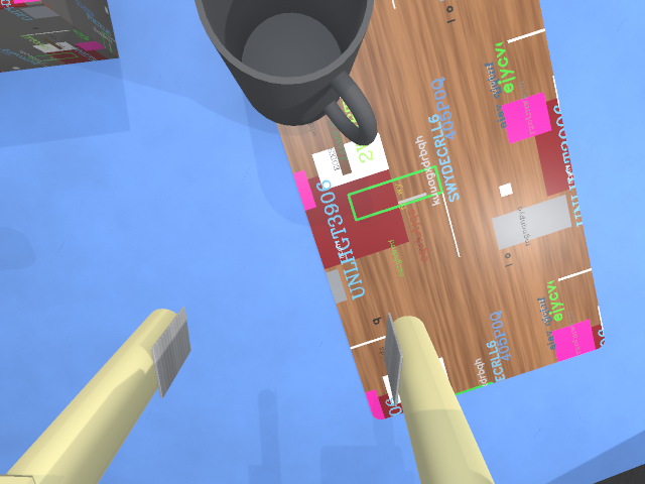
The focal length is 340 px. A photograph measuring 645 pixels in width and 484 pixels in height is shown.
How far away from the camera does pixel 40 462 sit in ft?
0.223

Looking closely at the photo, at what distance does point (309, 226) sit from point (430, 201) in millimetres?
97

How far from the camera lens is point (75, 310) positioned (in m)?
0.269

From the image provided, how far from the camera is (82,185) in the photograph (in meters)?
0.256

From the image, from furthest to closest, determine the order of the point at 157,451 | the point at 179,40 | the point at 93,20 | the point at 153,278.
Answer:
the point at 157,451 → the point at 153,278 → the point at 179,40 → the point at 93,20

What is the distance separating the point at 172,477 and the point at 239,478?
0.057m

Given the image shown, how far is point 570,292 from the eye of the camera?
28.8 centimetres

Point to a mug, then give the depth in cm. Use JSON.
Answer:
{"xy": [295, 52], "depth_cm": 24.5}

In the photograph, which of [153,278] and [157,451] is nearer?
[153,278]

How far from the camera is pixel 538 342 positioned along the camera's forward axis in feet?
0.963

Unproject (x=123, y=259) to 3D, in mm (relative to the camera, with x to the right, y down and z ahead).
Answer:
(-154, 14, 265)

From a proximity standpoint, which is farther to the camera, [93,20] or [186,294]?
[186,294]

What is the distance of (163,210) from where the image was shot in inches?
10.29

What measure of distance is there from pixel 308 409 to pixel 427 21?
1.049 feet

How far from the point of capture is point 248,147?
25.8 centimetres

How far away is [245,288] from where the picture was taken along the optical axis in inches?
10.79

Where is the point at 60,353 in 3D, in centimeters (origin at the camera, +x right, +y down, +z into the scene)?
(-20.9, 8.9, 27.4)

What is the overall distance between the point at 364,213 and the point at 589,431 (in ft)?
0.945
